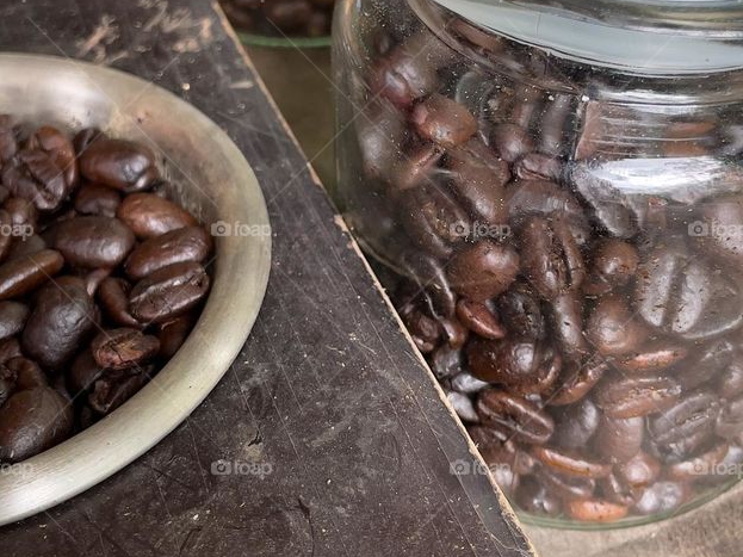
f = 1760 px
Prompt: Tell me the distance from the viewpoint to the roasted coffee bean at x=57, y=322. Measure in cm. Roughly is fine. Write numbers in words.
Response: Twenty-four centimetres

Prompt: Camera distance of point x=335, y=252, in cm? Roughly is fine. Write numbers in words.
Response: Twenty-five centimetres

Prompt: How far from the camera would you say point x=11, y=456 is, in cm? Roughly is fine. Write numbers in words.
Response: Twenty-two centimetres

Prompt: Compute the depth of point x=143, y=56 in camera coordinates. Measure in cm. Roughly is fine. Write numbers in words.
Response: Twenty-nine centimetres

